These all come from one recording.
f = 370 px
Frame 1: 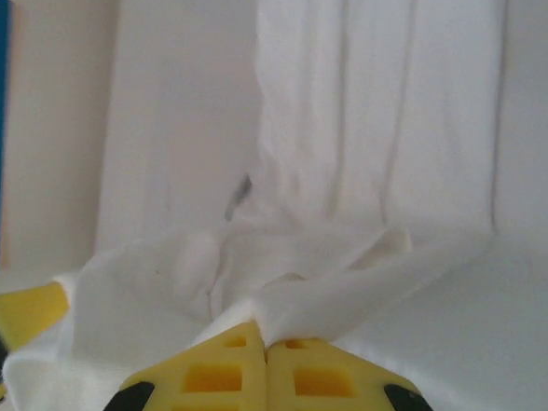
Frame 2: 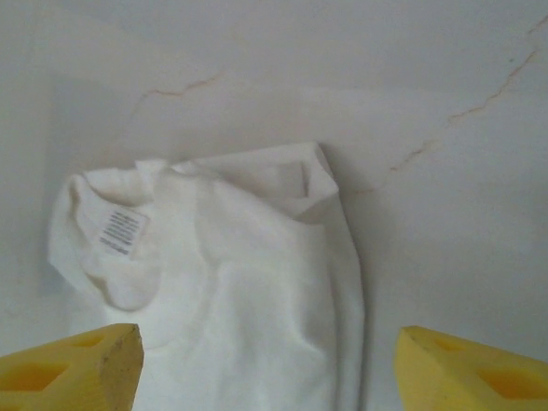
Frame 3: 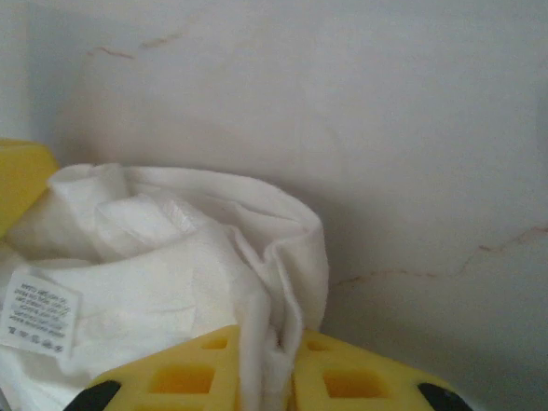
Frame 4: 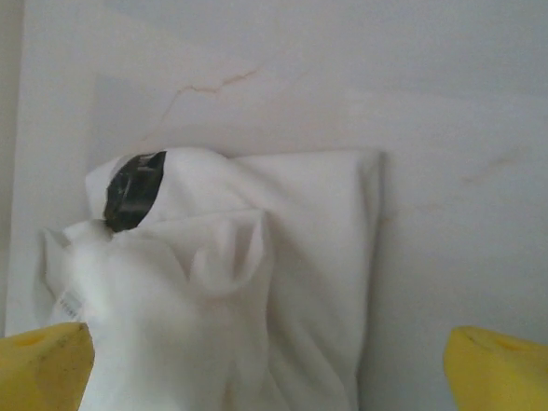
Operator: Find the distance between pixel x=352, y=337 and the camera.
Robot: Roughly 0.144 m.
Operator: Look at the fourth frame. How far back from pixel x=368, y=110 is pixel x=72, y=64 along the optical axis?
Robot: Roughly 0.214 m.
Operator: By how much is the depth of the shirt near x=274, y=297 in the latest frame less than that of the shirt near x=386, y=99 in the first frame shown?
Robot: 0.134 m.
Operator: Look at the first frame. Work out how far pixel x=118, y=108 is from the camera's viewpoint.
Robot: Roughly 0.566 m.
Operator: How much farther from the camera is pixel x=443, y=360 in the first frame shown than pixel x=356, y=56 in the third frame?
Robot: 0.167 m.
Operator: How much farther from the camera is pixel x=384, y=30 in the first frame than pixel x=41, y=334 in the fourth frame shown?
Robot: 0.209 m.
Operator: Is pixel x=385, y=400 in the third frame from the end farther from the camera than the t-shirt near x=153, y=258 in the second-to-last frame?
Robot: Yes.
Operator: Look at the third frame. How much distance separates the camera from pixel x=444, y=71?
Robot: Roughly 0.076 m.
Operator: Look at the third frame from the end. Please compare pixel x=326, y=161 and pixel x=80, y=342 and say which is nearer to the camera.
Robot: Pixel x=80, y=342.
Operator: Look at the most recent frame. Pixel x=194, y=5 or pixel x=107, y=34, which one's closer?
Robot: Pixel x=194, y=5.
